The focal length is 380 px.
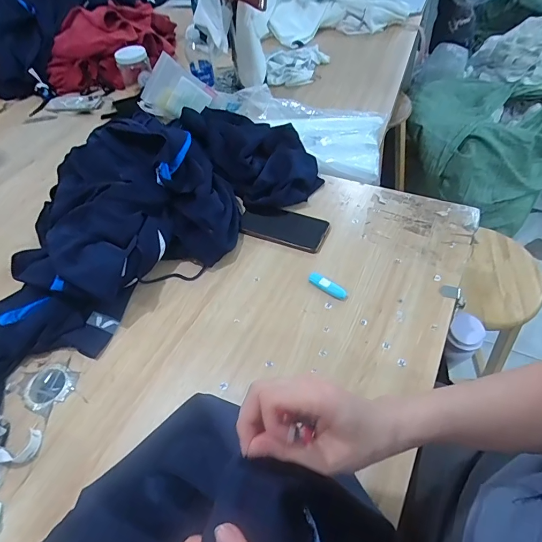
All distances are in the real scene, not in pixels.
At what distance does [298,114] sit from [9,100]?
0.96 m

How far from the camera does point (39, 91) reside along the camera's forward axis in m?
1.16

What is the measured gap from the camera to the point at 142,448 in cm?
45.0

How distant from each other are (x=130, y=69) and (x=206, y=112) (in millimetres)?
429

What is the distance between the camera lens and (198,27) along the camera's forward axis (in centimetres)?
94.0

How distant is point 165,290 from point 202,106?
471 millimetres

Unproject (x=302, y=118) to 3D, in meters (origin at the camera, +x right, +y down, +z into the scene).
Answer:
(0.073, -0.351, 0.861)

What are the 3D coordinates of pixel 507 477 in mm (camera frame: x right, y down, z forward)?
(228, 199, 362)

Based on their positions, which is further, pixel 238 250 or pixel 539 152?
pixel 539 152

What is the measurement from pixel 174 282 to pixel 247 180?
0.25 meters

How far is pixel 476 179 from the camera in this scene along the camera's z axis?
4.667ft

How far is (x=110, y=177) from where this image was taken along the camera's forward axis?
2.150ft

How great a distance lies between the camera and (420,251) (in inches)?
25.14

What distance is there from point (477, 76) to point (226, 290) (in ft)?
5.38

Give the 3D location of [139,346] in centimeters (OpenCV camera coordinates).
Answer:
(-20.4, 11.8, 58.3)

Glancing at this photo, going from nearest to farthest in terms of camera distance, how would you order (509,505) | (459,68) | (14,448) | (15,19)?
1. (509,505)
2. (14,448)
3. (15,19)
4. (459,68)

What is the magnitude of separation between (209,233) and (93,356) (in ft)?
0.87

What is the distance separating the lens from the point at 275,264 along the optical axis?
0.67 meters

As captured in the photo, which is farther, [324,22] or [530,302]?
[324,22]

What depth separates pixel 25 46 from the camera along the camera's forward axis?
1084mm

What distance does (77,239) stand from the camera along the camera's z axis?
0.58m

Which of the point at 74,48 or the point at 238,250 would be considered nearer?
the point at 238,250

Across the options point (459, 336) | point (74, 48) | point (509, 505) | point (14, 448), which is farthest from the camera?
point (74, 48)
